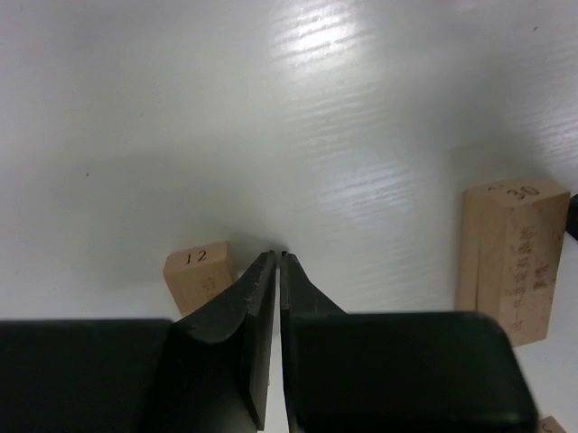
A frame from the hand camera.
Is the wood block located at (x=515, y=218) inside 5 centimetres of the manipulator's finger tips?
no
